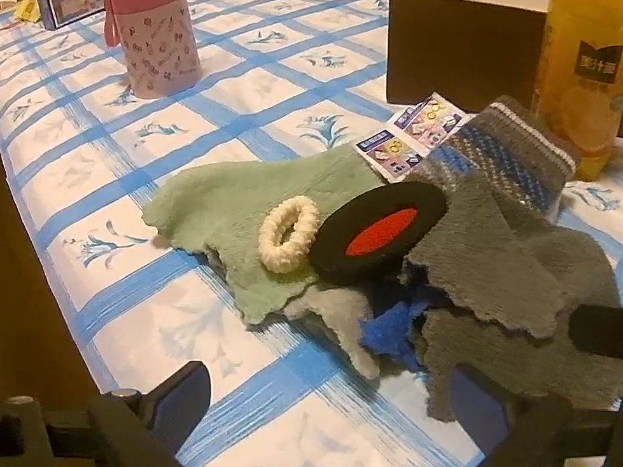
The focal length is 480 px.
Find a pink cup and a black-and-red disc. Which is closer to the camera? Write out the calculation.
Pink cup: at (153, 33), depth ≈ 44.1 cm
Black-and-red disc: at (378, 236), depth ≈ 27.1 cm
Compare the depths: 27.1 < 44.1
Closer: black-and-red disc
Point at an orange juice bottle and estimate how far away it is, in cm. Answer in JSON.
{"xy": [592, 36], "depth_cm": 29.2}
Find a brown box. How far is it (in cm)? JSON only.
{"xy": [471, 36], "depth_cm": 39.1}
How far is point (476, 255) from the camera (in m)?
0.241
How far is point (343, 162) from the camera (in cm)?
32.9
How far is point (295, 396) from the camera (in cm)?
24.6
